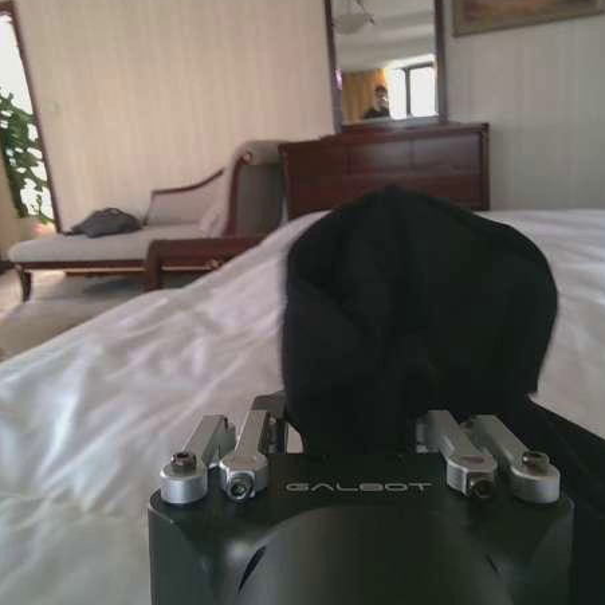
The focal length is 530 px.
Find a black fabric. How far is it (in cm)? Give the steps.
Location: (107, 222)
Opposite edges: (75, 226), (134, 218)
Span in the image = √((134 − 75)² + (226 − 218)²) = 60 px
True span ≈ 42.2 cm
Depth = focal length × true span / span in the image = 530 × 42.2 / 60 = 372.8 cm
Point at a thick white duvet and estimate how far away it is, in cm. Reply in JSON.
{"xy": [23, 471], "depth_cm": 39.6}
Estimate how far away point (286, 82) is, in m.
3.416
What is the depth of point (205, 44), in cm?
350.3
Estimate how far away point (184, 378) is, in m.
0.510
